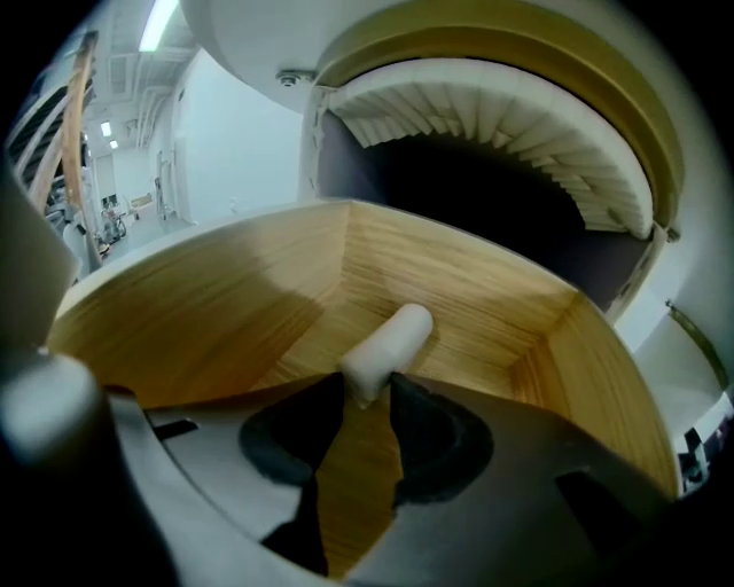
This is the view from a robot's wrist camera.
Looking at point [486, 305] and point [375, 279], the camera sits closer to point [486, 305].
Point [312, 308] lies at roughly 14.0 cm from the camera.
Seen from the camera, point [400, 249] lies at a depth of 12.7 cm.
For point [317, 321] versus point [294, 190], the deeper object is point [317, 321].
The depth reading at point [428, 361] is 13.6 cm.
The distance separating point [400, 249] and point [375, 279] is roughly 3.6 cm.
